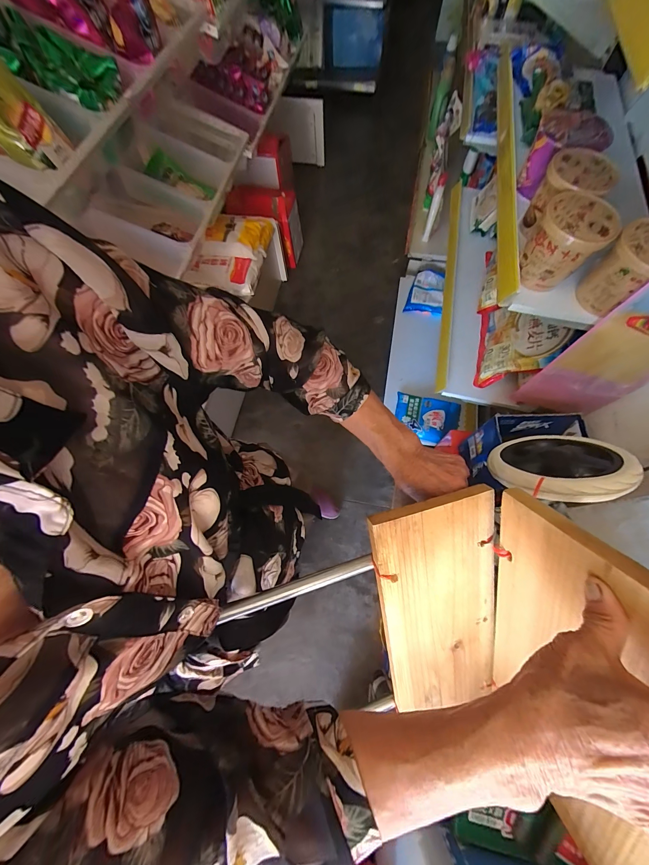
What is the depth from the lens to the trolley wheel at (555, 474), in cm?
37.8
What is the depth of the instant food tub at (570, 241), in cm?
53.6
